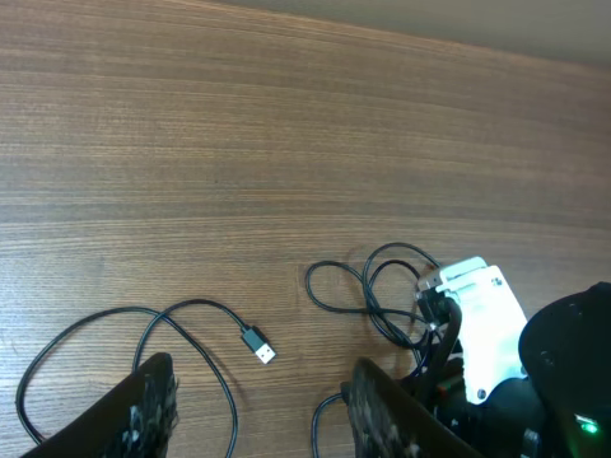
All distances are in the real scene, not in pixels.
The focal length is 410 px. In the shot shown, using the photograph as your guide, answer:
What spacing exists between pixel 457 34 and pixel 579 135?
0.195 meters

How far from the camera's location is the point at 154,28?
1.291 ft

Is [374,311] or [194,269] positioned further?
[374,311]

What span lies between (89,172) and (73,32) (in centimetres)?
14.5

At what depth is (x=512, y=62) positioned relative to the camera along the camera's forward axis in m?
0.538

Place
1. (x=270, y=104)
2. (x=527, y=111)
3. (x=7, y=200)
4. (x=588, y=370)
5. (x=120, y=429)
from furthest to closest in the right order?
(x=527, y=111), (x=270, y=104), (x=7, y=200), (x=588, y=370), (x=120, y=429)

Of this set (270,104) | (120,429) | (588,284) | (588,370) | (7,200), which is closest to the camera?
(120,429)

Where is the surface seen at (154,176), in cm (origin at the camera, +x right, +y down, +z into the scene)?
(-13.2, -4.6, 34.9)

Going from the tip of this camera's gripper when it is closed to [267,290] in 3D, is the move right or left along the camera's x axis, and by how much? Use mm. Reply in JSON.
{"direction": "left", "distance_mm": 23}

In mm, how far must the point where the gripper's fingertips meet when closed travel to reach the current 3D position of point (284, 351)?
255

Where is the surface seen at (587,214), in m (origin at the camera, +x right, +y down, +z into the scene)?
(0.319, -0.017, 0.497)

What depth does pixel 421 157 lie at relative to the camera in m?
0.448

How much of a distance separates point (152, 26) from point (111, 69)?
0.215ft

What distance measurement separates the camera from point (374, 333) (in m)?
0.371

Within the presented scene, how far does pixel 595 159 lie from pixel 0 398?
653mm

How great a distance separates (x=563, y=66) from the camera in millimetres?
567

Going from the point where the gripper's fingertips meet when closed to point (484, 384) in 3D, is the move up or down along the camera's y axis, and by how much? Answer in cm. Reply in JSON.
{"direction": "down", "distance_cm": 5.2}

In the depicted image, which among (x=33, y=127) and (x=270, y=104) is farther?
(x=270, y=104)

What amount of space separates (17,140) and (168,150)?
124mm

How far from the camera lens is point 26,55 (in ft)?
1.130

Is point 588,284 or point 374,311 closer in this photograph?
point 374,311

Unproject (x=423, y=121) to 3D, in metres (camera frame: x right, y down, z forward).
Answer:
(0.127, -0.118, 0.464)

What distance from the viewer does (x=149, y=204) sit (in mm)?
341

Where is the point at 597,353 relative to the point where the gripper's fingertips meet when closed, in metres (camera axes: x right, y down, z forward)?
(0.114, 0.010, 0.062)

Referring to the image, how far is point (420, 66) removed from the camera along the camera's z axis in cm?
48.8

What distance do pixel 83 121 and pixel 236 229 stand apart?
0.164m

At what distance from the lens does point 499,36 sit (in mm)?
534
